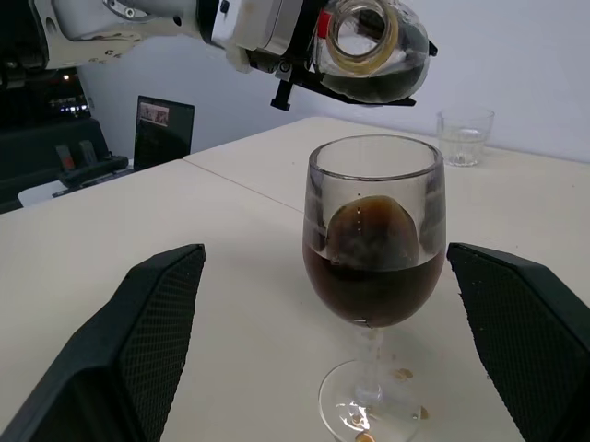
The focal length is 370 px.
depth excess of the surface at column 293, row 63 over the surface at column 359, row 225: 4.8 centimeters.
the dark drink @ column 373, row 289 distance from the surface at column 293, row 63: 13.1 centimeters.
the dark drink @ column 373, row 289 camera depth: 16.4 centimeters.
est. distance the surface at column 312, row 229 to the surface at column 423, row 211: 5.1 centimeters.
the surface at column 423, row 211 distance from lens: 15.4 centimeters.
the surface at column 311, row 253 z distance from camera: 18.1 centimeters.
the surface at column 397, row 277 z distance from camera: 16.2 centimeters.
